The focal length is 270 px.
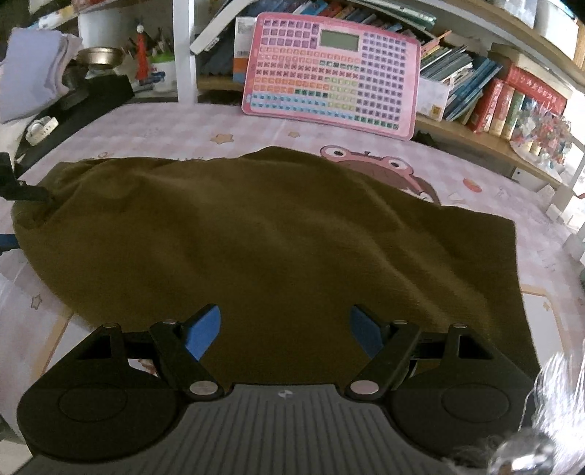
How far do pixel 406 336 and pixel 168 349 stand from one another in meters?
0.075

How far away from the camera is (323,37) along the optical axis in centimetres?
37.6

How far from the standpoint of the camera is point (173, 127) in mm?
433

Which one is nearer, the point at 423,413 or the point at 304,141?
the point at 423,413

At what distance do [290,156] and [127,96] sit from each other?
503 millimetres

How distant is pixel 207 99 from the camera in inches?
20.01

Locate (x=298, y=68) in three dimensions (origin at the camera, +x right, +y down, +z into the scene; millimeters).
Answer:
(14, -312, 405)

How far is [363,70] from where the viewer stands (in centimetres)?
39.9

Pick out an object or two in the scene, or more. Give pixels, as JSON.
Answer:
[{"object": "olive-brown garment", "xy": [278, 234]}]

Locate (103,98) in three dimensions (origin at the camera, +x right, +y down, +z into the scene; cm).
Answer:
(-41.4, -33.1, 43.7)

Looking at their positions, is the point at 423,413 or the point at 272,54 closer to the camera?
the point at 423,413

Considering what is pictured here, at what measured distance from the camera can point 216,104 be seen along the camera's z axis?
49.3 cm

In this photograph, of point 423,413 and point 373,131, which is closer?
point 423,413

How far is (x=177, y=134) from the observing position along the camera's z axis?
0.418 m

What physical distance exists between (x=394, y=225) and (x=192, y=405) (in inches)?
10.18

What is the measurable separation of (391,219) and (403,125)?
0.276 metres

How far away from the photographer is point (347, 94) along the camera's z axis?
422mm

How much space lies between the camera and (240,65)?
438 mm
